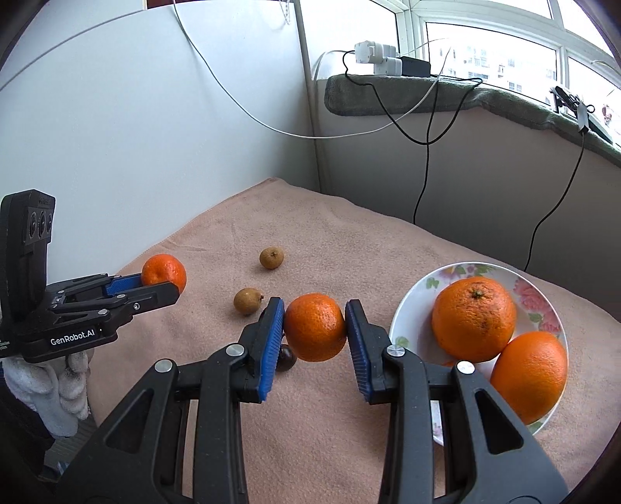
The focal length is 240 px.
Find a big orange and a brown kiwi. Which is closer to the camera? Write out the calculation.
Big orange: at (313, 324), depth ≈ 10.8 cm
Brown kiwi: at (272, 256), depth ≈ 26.7 cm
Comparison: 10.8 < 26.7
Answer: big orange
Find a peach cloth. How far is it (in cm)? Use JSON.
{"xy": [313, 443], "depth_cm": 12.6}
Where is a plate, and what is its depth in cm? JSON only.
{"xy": [410, 326], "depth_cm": 17.2}
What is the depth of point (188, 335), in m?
0.21
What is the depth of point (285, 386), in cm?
16.7
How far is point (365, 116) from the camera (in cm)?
39.9
